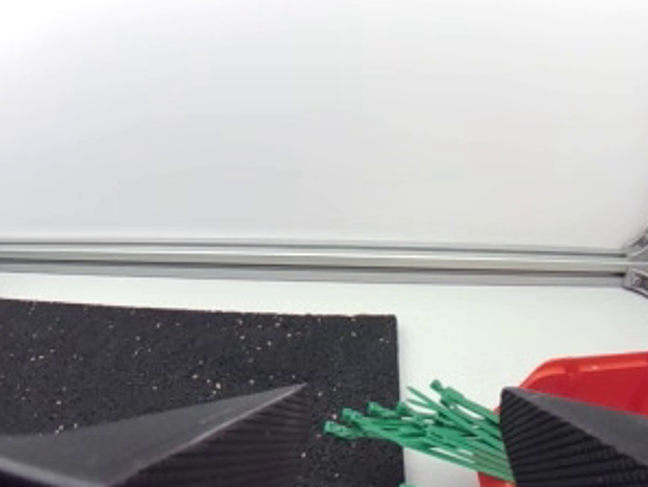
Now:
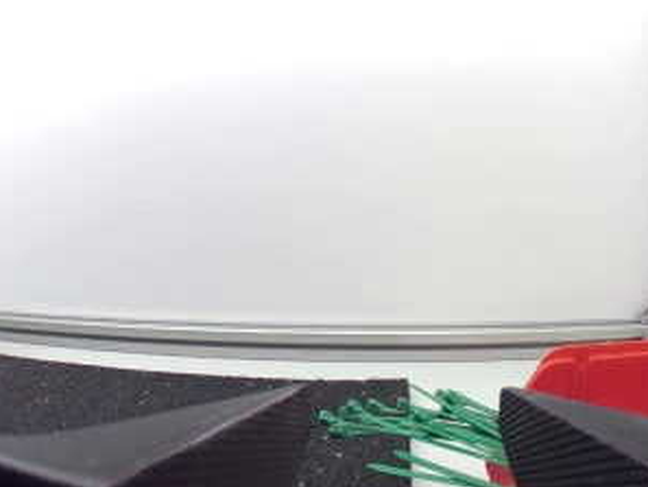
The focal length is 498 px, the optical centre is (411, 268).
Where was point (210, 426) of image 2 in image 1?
on the gripper
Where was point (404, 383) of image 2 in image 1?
[392, 321]
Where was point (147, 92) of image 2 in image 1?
[110, 4]
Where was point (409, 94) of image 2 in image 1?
[409, 8]
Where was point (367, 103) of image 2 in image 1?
[361, 16]
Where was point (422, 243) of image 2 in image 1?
[414, 164]
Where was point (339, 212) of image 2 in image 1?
[327, 131]
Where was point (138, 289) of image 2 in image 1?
[116, 208]
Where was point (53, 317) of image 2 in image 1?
[31, 243]
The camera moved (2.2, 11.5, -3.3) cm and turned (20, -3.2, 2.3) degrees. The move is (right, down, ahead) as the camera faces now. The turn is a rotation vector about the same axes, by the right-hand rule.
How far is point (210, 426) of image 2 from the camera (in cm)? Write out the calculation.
In image 1: it moves with the camera, so can't triangulate
Depth by eye ≈ 6.7 cm
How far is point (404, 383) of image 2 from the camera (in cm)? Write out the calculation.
In image 1: (392, 321)
Lens distortion: small
Without the rotation = (392, 321) rotated by (-20, 3.2, -2.3) degrees = (426, 512)
Disparity in y = 512 - 383 = 129 px
Pixels from centre = 512 - 268 = 244 px
Depth = (focal length * move down - pixels from centre * move ahead) / disparity = (498 * 11.5 - 244 * (-3.3)) / 129 = (5727 - (-805.2)) / 129 = 6532.2 / 129 = 50.6 cm
